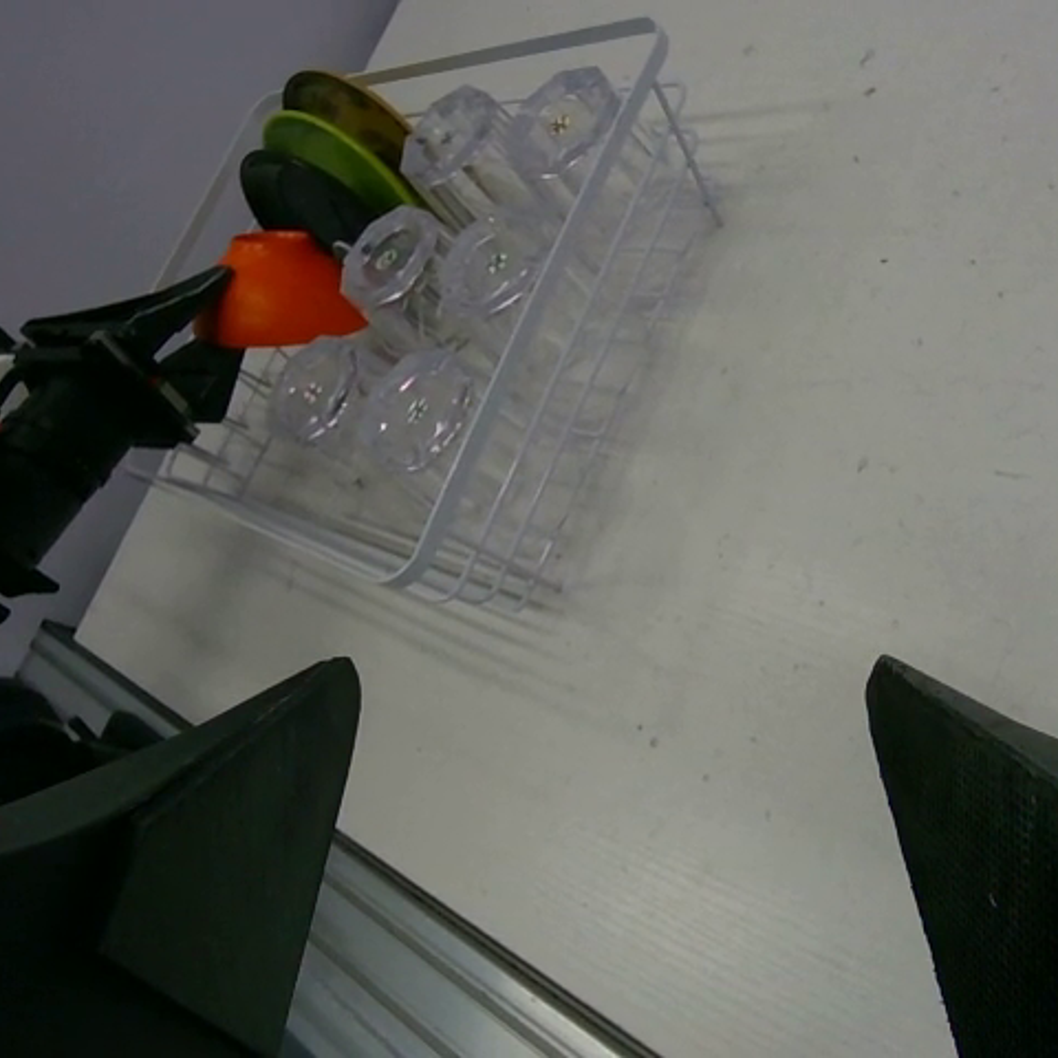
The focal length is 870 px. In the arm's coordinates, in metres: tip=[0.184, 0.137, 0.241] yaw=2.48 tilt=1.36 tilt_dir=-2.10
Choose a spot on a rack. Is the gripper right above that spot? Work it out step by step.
Rack: pixel (481, 545)
Going straight down, the gripper lands at: (947, 812)
Error right in the picture ≈ -0.234 m
Error up in the picture ≈ 0.167 m
Picture right, in the arm's axes = (cos(yaw), sin(yaw)) = (cos(2.48), sin(2.48)) = (-0.789, 0.614)
Picture up, in the arm's axes = (-sin(yaw), cos(yaw)) = (-0.614, -0.789)
Move = error right * picture right + error up * picture up = -0.234 * (-0.789, 0.614) + 0.167 * (-0.614, -0.789) = (0.082, -0.275) m
Target = tip + move = (0.184, 0.137) + (0.082, -0.275) = (0.266, -0.138) m
Length of the move = sqrt(0.082^2 + (-0.275)^2) = 0.287 m
Lined up (within 0.02 m)? 0.287 >= 0.02, so no
